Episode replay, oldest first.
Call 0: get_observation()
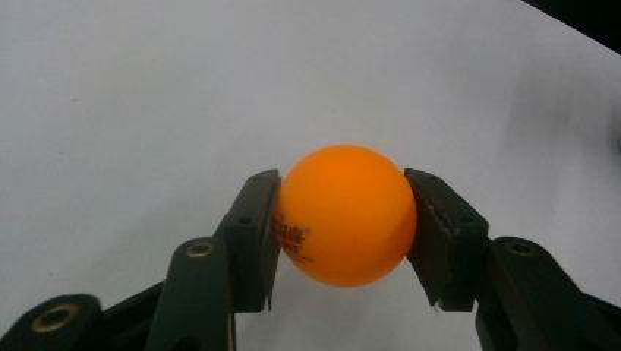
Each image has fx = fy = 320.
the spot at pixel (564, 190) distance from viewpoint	20.8 centimeters
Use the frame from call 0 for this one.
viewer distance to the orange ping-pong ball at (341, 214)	6.2 centimeters
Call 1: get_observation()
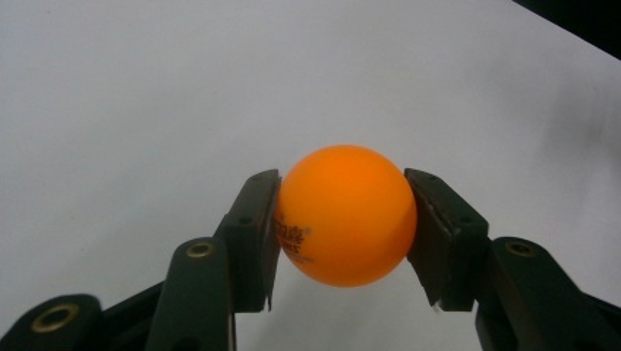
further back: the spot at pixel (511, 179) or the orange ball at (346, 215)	the spot at pixel (511, 179)
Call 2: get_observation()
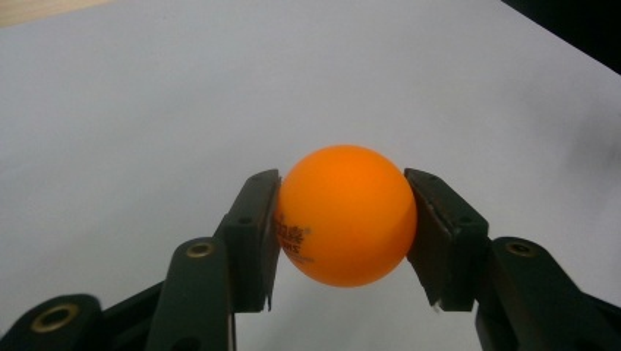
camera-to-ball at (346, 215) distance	6.1 centimeters
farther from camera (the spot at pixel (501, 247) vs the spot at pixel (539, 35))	the spot at pixel (539, 35)
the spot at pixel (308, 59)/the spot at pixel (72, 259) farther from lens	the spot at pixel (308, 59)
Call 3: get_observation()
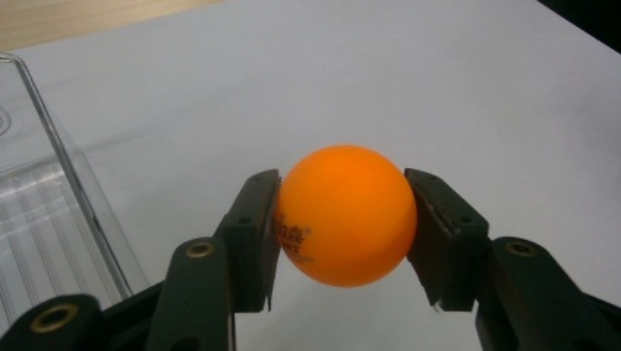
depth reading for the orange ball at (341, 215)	6.2 centimeters
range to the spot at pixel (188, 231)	19.0 centimeters
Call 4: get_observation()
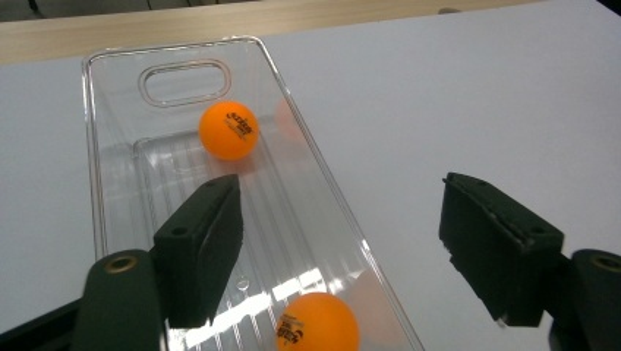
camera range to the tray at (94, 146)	13.8 centimeters
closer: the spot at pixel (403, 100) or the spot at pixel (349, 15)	the spot at pixel (403, 100)
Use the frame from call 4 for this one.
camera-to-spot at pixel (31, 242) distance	17.9 centimeters
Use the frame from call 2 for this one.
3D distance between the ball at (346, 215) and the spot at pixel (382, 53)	28.9 centimeters
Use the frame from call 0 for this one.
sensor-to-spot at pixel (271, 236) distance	8.3 centimeters
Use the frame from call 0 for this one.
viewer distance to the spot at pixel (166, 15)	20.1 centimeters
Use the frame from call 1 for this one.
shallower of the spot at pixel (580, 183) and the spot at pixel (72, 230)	the spot at pixel (72, 230)
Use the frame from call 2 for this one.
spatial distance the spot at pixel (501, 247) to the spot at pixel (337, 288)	13.1 centimeters
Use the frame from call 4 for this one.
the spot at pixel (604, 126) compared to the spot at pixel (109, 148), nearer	the spot at pixel (109, 148)
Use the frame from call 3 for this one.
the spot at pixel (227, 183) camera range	21.2 centimeters
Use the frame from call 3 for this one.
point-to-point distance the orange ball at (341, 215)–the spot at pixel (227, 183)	16.2 centimeters
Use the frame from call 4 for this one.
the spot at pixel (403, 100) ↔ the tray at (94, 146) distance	24.7 centimeters
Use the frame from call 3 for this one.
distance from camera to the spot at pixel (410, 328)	18.8 centimeters
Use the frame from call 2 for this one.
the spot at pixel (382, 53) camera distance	31.2 centimeters
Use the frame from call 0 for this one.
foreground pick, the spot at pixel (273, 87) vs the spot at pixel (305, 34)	the spot at pixel (273, 87)
